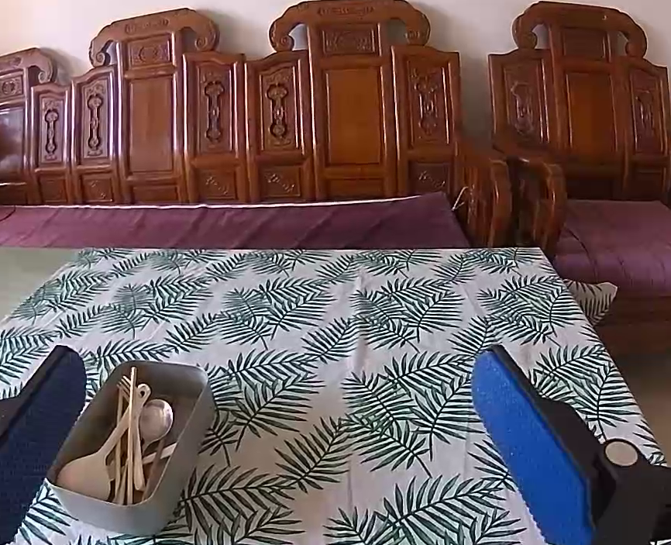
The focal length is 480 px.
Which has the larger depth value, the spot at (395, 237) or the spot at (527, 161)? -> the spot at (395, 237)
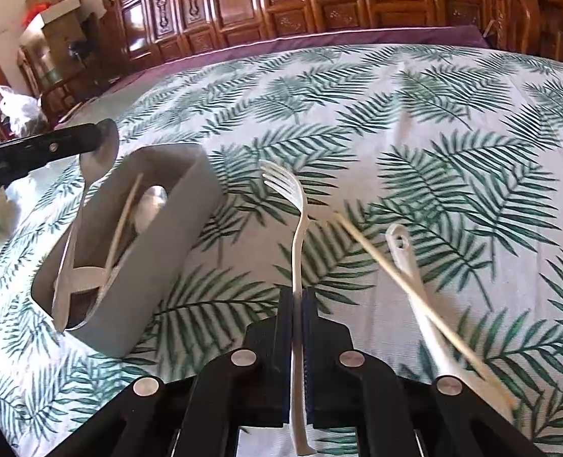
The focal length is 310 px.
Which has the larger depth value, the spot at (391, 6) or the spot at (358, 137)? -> the spot at (391, 6)
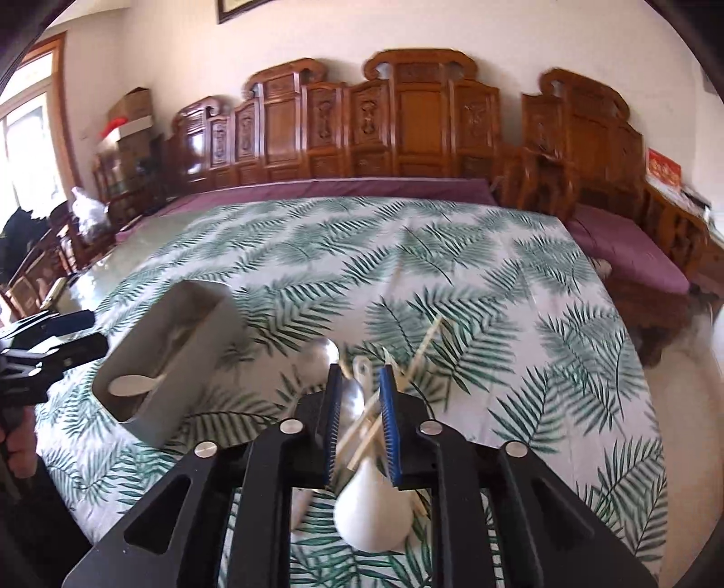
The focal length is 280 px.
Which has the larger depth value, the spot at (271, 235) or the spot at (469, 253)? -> the spot at (271, 235)
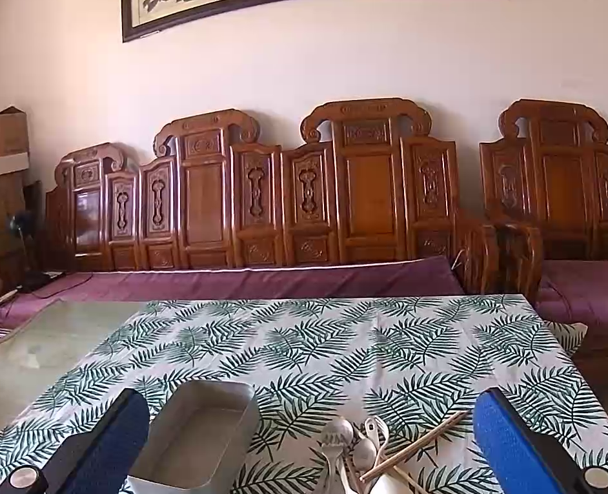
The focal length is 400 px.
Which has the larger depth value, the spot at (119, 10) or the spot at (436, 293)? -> the spot at (119, 10)
